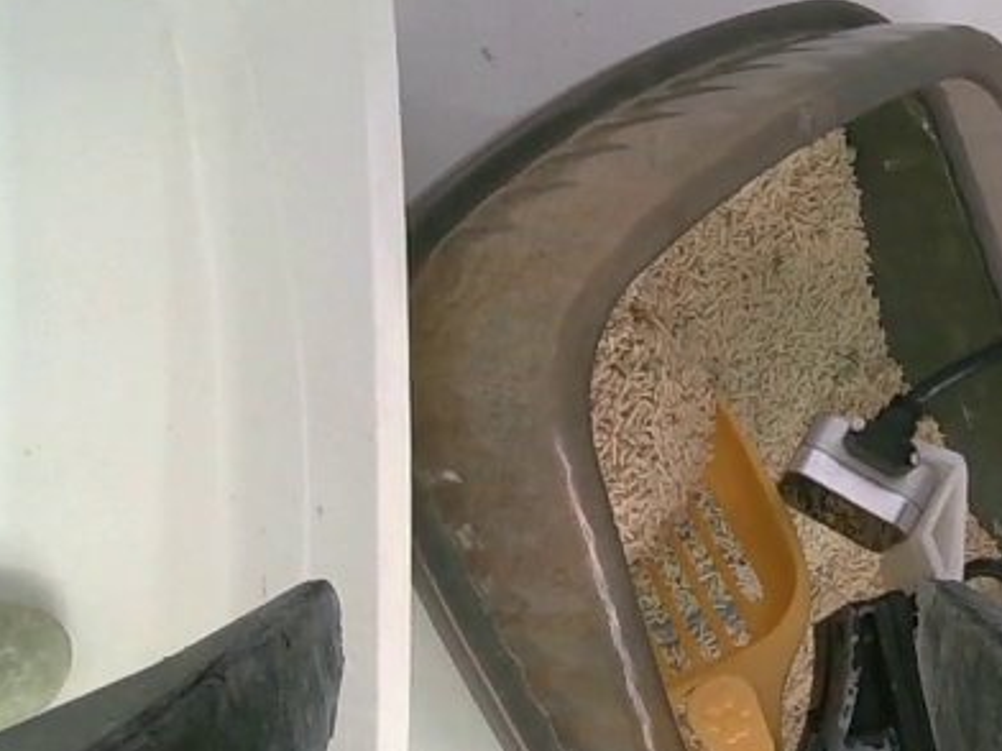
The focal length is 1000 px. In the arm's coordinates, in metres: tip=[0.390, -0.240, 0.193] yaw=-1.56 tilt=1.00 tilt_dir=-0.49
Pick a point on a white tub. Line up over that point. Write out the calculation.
White tub: at (113, 289)
Going straight down, the gripper lands at: (364, 552)
Gap right in the picture ≈ -0.040 m
Gap up in the picture ≈ 0.067 m
Picture right, in the arm's axes = (cos(yaw), sin(yaw)) = (cos(-1.56), sin(-1.56)) = (0.011, -1.000)
Picture up, in the arm's axes = (-sin(yaw), cos(yaw)) = (1.000, 0.011)
Move = gap right × picture right + gap up × picture up = -0.040 × (0.011, -1.000) + 0.067 × (1.000, 0.011) = (0.067, 0.041) m
New position = tip + move = (0.390, -0.240) + (0.067, 0.041) = (0.457, -0.199) m
Length of the move = √(0.067² + 0.041²) = 0.079 m
Already lined up (within 0.02 m)? 0.079 ≥ 0.02, so no
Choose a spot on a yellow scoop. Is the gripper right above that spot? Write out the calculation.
Yellow scoop: at (755, 609)
Going straight down, the gripper lands at: (364, 552)
Gap right in the picture ≈ 0.124 m
Gap up in the picture ≈ -0.027 m
Picture right, in the arm's axes = (cos(yaw), sin(yaw)) = (cos(-1.56), sin(-1.56)) = (0.011, -1.000)
Picture up, in the arm's axes = (-sin(yaw), cos(yaw)) = (1.000, 0.011)
Move = gap right × picture right + gap up × picture up = 0.124 × (0.011, -1.000) + (-0.027) × (1.000, 0.011) = (-0.026, -0.124) m
New position = tip + move = (0.390, -0.240) + (-0.026, -0.124) = (0.364, -0.364) m
Length of the move = √((-0.026)² + (-0.124)²) = 0.127 m
Lined up (within 0.02 m)? 0.127 ≥ 0.02, so no
